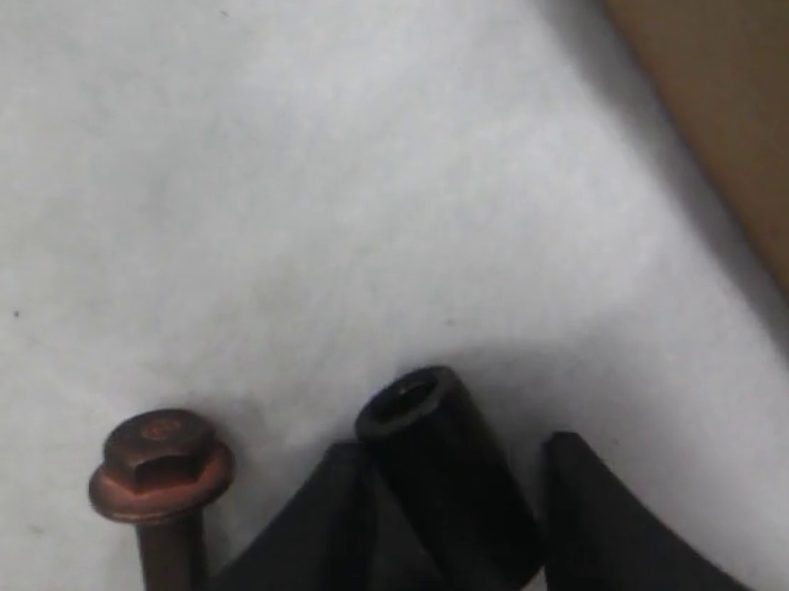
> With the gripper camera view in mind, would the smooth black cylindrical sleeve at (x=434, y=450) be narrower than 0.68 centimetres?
no
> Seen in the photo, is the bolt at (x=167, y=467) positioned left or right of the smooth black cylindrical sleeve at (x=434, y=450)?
left
